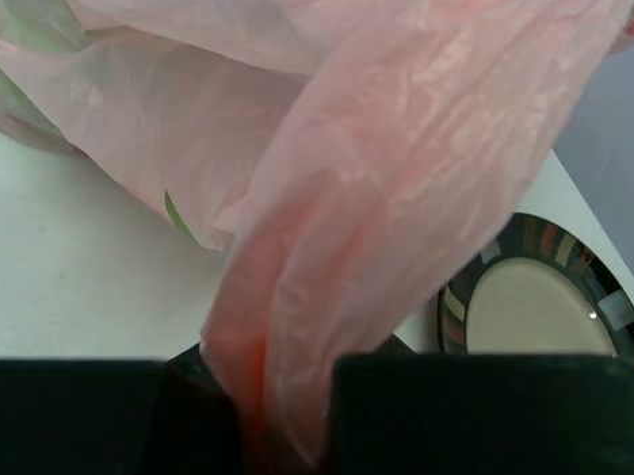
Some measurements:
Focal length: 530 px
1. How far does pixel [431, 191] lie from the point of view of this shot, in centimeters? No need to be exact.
8 centimeters or so.
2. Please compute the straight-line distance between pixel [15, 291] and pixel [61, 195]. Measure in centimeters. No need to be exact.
About 5 centimeters apart.
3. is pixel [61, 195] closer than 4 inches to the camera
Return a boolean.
False
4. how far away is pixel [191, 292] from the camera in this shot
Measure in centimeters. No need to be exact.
Roughly 28 centimeters.
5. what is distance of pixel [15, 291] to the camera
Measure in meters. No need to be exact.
Roughly 0.24 meters.
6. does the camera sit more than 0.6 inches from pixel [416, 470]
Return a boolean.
True
